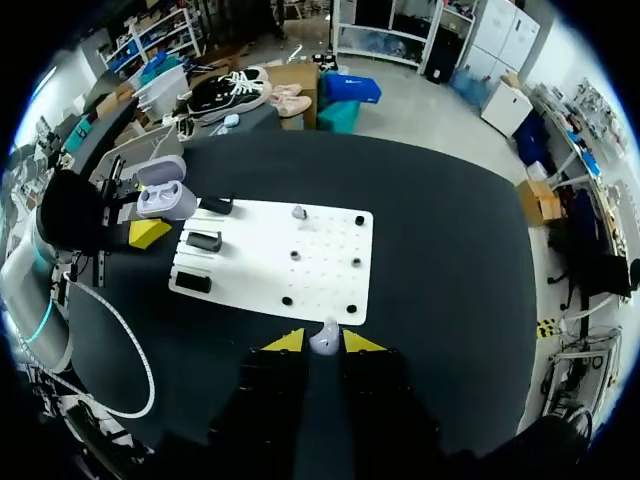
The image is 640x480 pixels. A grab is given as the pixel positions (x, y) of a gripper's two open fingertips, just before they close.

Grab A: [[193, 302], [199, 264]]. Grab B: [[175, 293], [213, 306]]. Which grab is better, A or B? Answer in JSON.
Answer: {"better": "A", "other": "misses"}

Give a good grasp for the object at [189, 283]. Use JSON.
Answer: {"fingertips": [[193, 297], [198, 268]]}

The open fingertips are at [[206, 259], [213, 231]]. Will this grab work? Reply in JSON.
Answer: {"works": true}

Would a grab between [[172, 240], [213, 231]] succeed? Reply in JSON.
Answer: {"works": false, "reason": "slips"}

